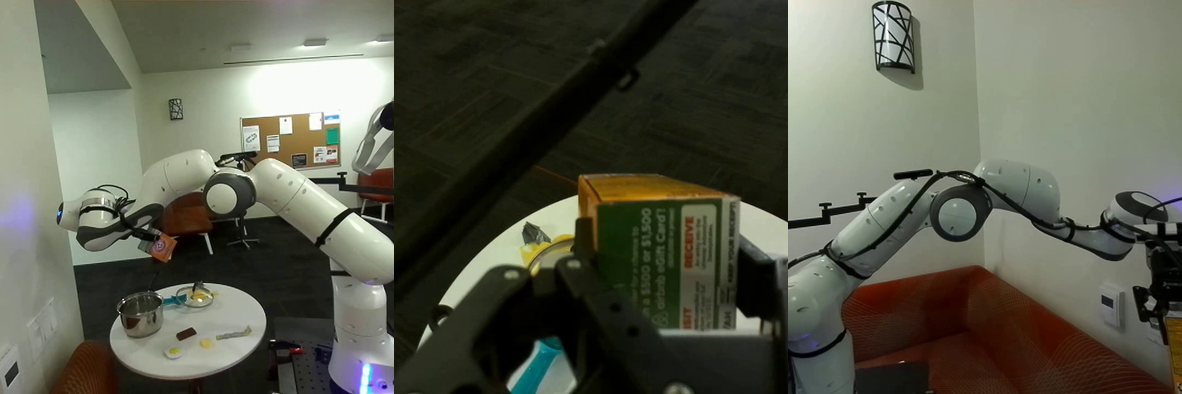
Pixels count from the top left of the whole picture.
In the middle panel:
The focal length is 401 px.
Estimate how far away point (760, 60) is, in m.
2.409
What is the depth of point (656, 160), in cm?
186.1
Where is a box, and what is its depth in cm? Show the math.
Position in the image: (654, 232)
Opposite edges: (592, 249), (736, 254)
Apparent span = √((736 - 592)² + (254 - 249)²) = 144 px
Actual span ≈ 4.9 cm
Depth = focal length · actual span / apparent span = 401 · 4.9 / 144 = 13.6 cm
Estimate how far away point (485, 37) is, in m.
2.988
